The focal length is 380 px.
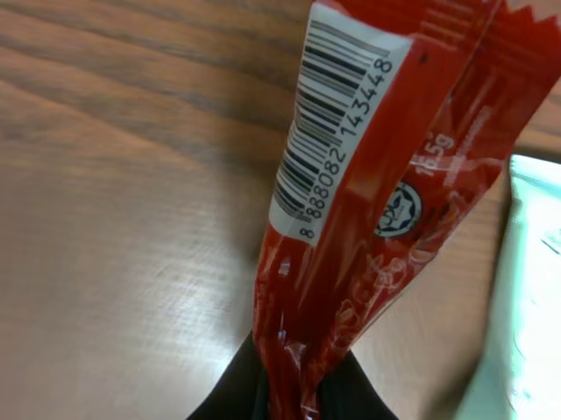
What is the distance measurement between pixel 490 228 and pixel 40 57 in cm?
18.3

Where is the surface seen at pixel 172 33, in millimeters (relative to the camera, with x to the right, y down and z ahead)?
(-39, -64, 138)

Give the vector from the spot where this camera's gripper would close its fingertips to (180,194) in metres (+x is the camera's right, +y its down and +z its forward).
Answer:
(-0.040, -0.040, 0.052)

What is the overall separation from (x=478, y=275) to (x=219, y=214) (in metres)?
0.108

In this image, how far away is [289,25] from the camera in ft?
0.450

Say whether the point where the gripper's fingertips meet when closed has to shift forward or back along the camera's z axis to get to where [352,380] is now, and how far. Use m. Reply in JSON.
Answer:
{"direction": "back", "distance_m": 0.030}

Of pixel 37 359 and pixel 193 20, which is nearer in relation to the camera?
pixel 193 20

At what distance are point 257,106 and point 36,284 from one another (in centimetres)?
11.3

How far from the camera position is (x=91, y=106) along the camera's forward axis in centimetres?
14.2

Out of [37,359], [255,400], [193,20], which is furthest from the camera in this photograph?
[37,359]

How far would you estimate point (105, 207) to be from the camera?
0.148 meters

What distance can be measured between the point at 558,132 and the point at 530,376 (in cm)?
9.2

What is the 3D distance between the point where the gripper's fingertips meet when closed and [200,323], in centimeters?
7.1

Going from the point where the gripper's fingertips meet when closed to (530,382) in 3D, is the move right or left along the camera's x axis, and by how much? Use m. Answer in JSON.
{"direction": "right", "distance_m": 0.088}

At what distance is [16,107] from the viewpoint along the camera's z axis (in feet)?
0.467

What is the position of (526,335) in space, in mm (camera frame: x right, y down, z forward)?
(87, 44, 130)

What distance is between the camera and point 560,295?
0.128 m

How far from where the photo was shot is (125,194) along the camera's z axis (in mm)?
147

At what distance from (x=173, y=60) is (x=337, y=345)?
0.119 m

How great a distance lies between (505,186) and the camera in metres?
0.146

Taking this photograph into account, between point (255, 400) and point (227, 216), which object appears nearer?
point (255, 400)

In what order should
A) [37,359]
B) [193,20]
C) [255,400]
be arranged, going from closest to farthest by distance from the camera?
[255,400] < [193,20] < [37,359]

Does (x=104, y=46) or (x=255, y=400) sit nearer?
(x=255, y=400)

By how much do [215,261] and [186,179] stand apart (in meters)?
0.034

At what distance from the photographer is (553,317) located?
0.129m

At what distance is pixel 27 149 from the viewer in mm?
145

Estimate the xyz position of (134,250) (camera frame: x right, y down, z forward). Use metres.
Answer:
(-0.057, 0.016, 0.151)
